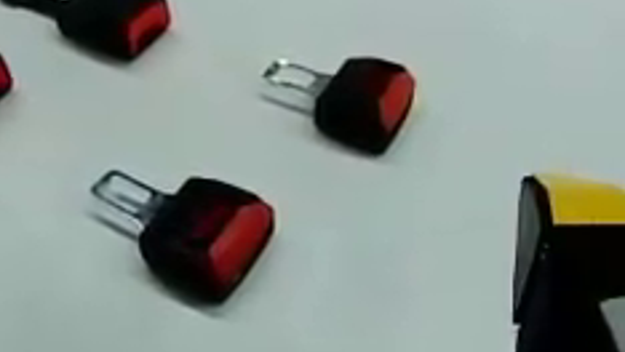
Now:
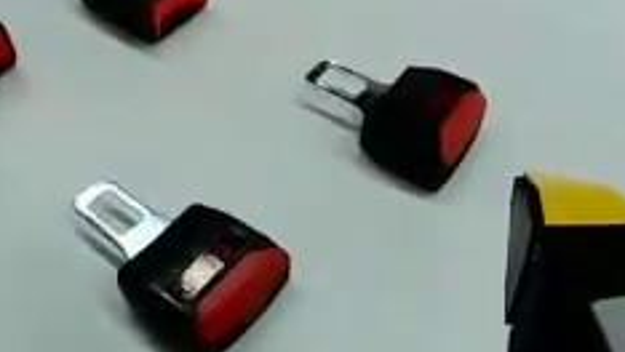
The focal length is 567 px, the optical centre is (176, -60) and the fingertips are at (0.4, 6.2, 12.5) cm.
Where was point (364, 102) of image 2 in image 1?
[314, 91]
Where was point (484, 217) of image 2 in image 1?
[427, 173]
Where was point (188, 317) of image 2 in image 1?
[203, 263]
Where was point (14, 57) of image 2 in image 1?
[11, 82]
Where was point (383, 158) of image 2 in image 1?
[334, 133]
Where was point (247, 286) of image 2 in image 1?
[244, 234]
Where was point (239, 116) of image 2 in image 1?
[210, 111]
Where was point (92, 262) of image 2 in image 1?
[110, 240]
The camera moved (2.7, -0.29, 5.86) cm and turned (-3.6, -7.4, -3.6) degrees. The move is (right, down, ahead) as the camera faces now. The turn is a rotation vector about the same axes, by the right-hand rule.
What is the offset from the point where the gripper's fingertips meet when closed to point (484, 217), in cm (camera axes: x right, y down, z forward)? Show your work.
Same point in image 1: (427, 173)
Lens distortion: too large to triangulate
Estimated depth ≈ 20.4 cm
Right of the camera ≈ 13.8 cm
Down from the camera ≈ 12.4 cm
Offset = (right, down, depth) - fingertips = (13.8, 12.4, 20.4) - (0.4, 6.2, 12.5) = (13.4, 6.2, 7.9) cm
Between the fingers? no
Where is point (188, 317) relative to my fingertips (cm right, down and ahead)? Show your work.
Same point in image 1: (203, 263)
Lens distortion: too large to triangulate
Estimated depth ≈ 15.9 cm
Right of the camera ≈ 0.4 cm
Down from the camera ≈ 12.7 cm
Offset = (right, down, depth) - fingertips = (0.4, 12.7, 15.9) - (0.4, 6.2, 12.5) = (0.0, 6.5, 3.4) cm
Between the fingers? no
